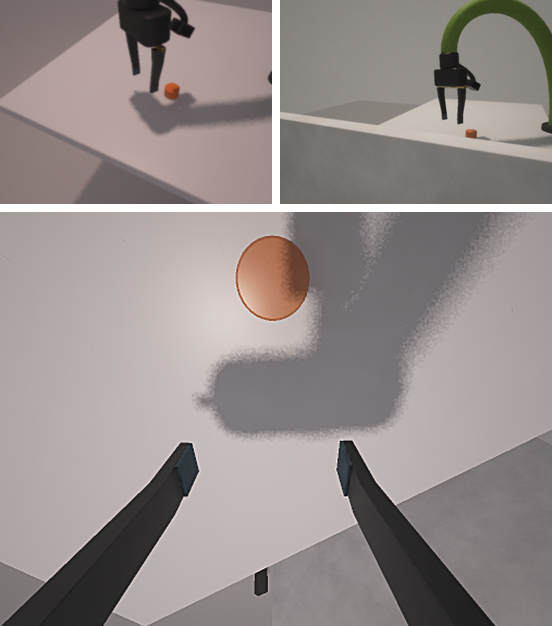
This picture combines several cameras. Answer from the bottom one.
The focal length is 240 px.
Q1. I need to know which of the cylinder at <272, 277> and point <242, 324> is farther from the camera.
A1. point <242, 324>

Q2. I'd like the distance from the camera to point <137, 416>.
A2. 17.5 cm

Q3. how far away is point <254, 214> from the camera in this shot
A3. 12.4 cm

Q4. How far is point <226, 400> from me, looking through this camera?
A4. 17.1 cm

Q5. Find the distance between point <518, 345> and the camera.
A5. 16.0 cm

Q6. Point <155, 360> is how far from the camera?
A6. 15.7 cm

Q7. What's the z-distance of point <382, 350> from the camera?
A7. 15.8 cm

